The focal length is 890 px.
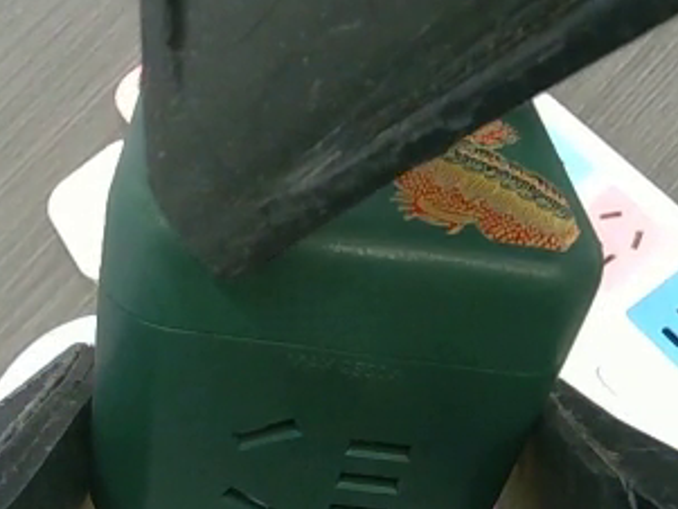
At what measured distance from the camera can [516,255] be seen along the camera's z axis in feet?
0.311

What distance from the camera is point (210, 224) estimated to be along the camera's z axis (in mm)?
79

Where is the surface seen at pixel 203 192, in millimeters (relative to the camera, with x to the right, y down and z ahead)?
(-12, -5, 78)

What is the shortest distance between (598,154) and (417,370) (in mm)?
258

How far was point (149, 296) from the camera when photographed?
0.092m

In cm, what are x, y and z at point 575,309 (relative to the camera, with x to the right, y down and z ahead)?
(2.6, 0.6, 9.8)

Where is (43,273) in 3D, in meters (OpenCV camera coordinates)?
(-0.143, 0.009, 0.427)

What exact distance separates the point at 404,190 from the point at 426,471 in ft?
0.119

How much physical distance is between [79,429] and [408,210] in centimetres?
5.4

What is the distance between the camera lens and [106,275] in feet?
0.311

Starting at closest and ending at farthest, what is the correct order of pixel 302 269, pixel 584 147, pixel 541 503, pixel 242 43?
pixel 242 43
pixel 302 269
pixel 541 503
pixel 584 147

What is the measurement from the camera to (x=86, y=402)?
11.9 cm

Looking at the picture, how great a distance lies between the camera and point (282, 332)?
0.312ft

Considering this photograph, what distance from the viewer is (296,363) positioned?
98 millimetres

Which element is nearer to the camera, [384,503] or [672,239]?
[384,503]

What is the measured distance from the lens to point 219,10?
70 mm

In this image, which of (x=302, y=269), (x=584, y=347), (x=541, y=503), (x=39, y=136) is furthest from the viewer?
(x=39, y=136)

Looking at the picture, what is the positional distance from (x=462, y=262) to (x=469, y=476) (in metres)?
0.033

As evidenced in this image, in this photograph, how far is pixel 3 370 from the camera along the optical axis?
1.338ft

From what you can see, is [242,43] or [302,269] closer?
[242,43]

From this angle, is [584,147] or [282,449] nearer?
[282,449]

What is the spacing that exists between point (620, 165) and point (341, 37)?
11.29 inches

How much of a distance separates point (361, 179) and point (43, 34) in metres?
0.479
